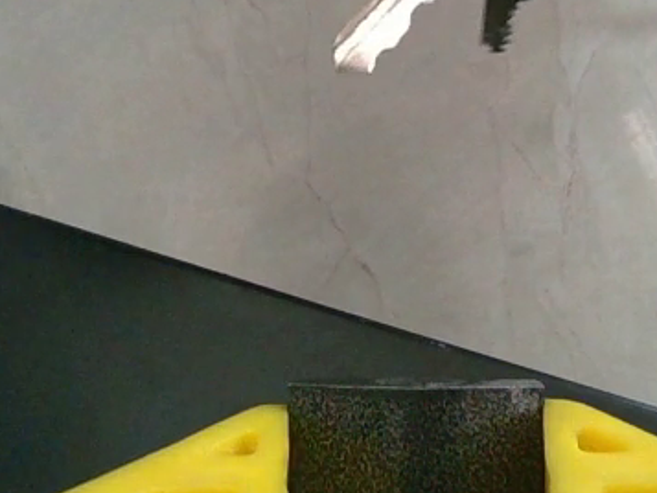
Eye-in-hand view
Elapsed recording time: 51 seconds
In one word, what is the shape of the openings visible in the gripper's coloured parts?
Oval
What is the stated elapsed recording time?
51 seconds
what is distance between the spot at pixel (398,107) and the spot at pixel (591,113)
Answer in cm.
8.5 cm
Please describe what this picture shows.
The picture shows yellow gripper parts on either side of a dark speckled block, in front of a dark surface and a grey, marbled surface with faint lines, with a pale jagged-edged object and a dark serrated one at the top.
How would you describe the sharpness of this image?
The image is somewhat soft and grainy, with limited fine detail.
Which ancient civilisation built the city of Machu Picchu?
The Inca civilisation
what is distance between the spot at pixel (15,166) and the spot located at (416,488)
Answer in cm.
29.6 cm
